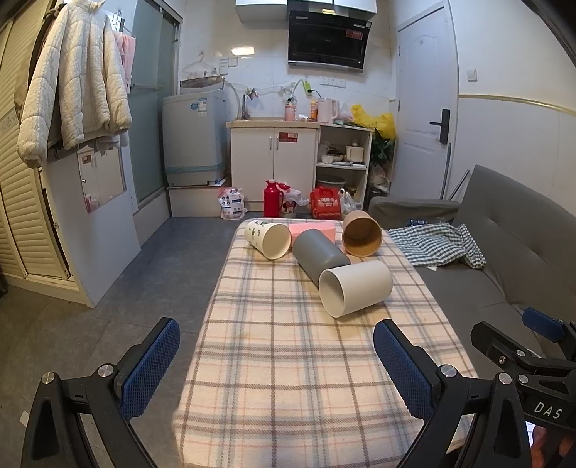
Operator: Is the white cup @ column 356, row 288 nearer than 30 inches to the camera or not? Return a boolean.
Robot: true
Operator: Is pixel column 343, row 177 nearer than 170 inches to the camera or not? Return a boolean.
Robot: true
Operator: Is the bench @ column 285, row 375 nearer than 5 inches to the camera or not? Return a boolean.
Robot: false
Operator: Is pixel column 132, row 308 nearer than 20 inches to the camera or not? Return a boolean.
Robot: false
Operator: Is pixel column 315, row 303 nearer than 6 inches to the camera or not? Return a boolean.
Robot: false
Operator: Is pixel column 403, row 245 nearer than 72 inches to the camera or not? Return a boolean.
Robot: true
